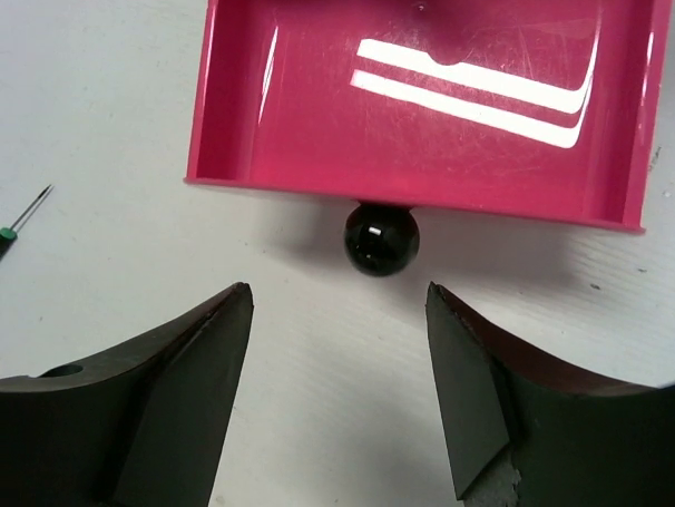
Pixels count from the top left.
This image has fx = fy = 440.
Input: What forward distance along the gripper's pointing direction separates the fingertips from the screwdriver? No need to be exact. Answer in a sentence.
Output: The screwdriver lies ahead of the gripper tips, along the gripper axis, by 13 cm.
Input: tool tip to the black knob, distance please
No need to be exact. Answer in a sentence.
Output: The gap from the gripper tips to the black knob is around 3 cm.
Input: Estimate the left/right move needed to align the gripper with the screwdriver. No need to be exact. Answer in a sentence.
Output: The arm's lateral step to align the jaws with the screwdriver is 26 cm to the left.
